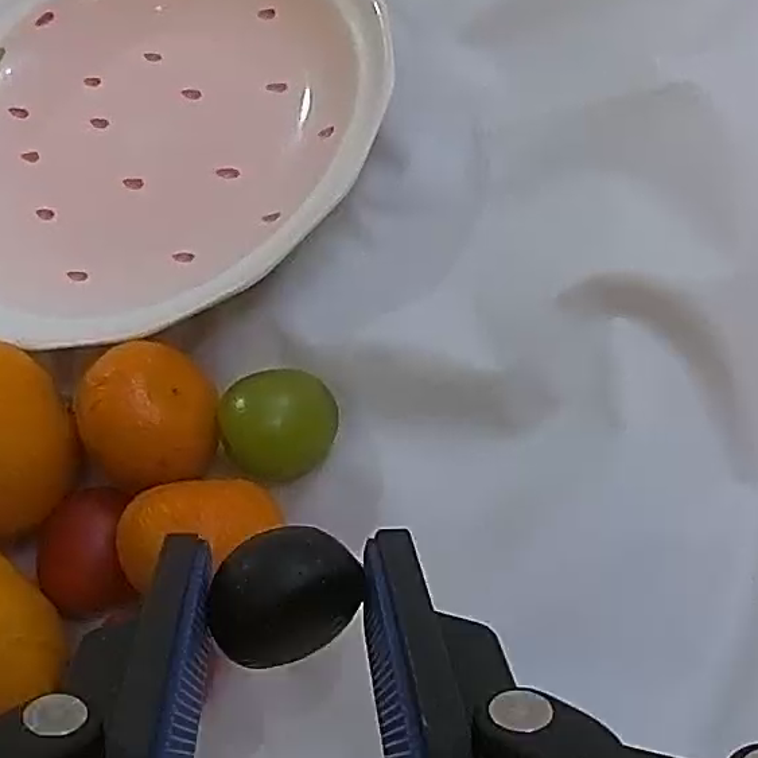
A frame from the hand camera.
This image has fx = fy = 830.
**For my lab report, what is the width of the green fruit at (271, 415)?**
0.032 m

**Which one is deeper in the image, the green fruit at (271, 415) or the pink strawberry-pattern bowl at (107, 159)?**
The pink strawberry-pattern bowl

